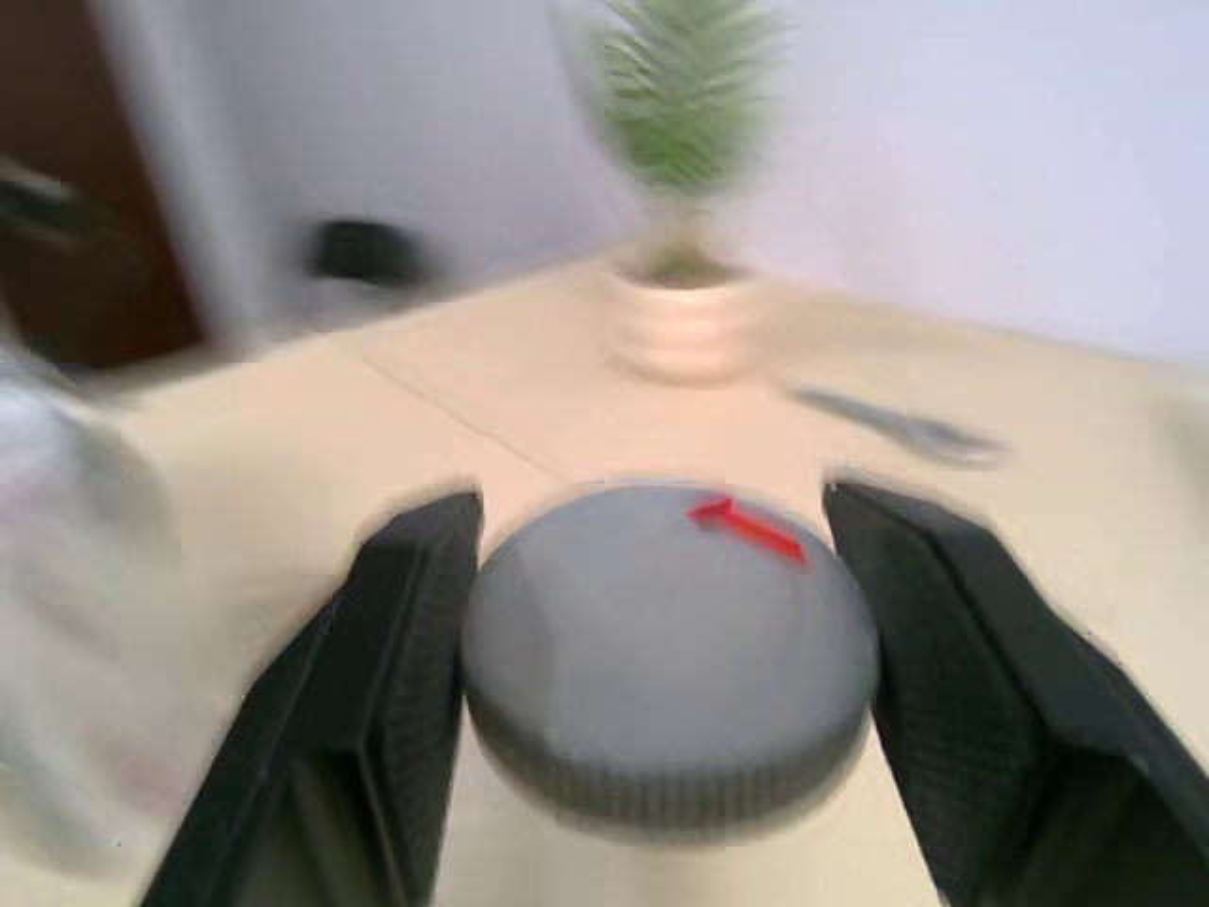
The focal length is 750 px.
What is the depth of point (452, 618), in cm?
7.8
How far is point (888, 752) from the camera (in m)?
0.076
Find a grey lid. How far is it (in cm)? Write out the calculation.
Location: (639, 637)
Edges: (465, 629), (873, 629)
Apparent size = 873 - 465 = 408 px
Physical size: about 4.3 cm
Distance from the camera = focal length * physical size / apparent size = 750 * 4.3 / 408 = 7.9 cm
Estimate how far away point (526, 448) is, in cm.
50.9
